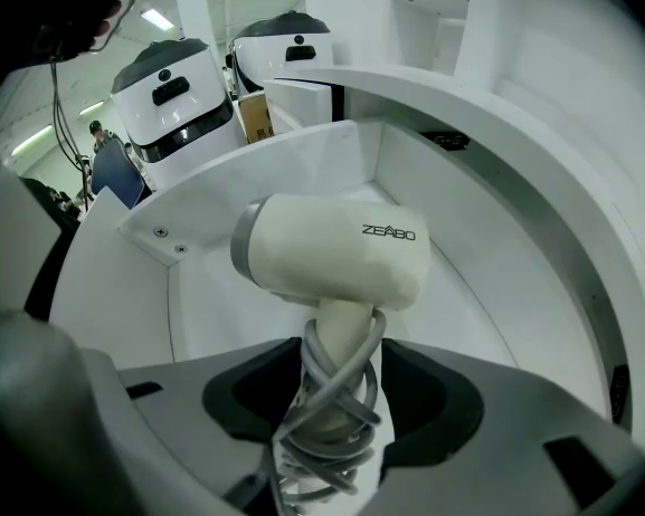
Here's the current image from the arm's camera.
Depth to the point at (406, 107), please. Give it in mm.
149 mm
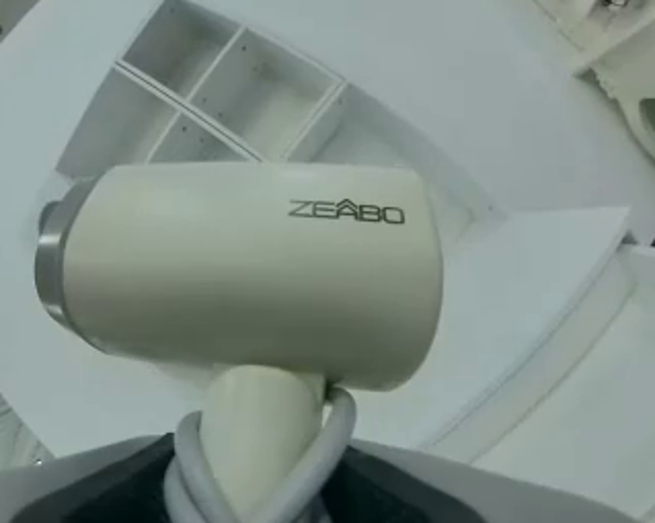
Depth to the dryer located at (247, 294), please. Give it in mm.
80 mm
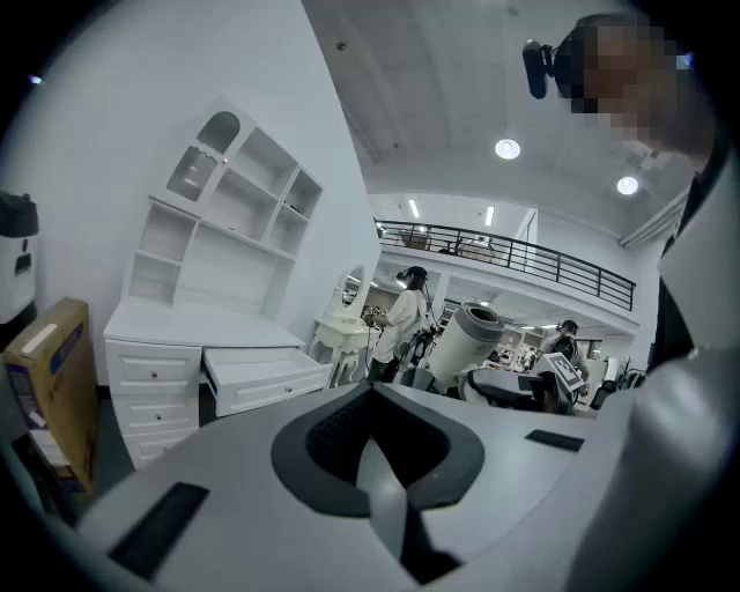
Depth to the point at (442, 204), please. Give it in mm.
5184 mm
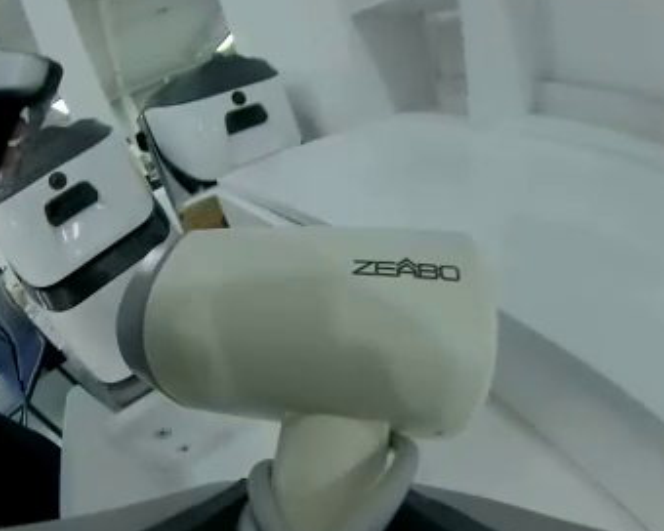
Depth to the point at (135, 217), please. Give it in mm.
818 mm
